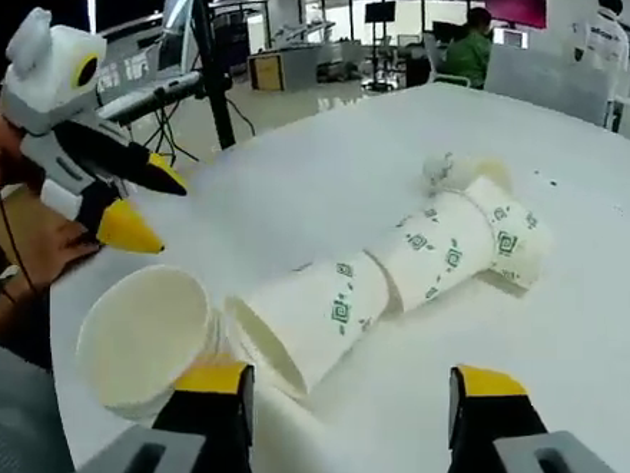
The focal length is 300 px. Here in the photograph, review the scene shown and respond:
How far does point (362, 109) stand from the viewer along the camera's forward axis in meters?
0.66

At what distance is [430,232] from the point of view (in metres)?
0.19

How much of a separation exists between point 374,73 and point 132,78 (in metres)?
4.55

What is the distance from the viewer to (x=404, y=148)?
45.7 centimetres

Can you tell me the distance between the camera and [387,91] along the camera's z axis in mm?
3886

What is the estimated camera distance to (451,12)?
12.267 ft

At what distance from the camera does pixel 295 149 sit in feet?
1.62

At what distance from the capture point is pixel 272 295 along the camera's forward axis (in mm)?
158

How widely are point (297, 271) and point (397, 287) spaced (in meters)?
0.06

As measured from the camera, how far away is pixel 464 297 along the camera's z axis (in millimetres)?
216

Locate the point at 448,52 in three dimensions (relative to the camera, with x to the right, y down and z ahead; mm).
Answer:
(976, -1394, 1799)

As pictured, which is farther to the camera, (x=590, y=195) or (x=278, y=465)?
(x=590, y=195)

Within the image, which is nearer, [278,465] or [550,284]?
[278,465]

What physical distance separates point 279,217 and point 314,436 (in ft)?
0.77

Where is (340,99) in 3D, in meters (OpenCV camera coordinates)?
(0.303, -1.818, 3.714)

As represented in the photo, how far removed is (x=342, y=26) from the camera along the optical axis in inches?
186.97

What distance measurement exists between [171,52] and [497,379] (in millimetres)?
613

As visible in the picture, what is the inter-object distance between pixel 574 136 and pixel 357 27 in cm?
554.6

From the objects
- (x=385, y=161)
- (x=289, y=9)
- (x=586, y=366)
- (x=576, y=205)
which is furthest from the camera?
(x=289, y=9)

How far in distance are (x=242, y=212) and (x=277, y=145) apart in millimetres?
217

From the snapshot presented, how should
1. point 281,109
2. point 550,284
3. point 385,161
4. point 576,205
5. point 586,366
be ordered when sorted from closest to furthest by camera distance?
1. point 586,366
2. point 550,284
3. point 576,205
4. point 385,161
5. point 281,109

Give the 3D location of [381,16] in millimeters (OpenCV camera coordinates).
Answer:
(793, -2891, 3121)

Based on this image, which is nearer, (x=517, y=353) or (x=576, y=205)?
(x=517, y=353)
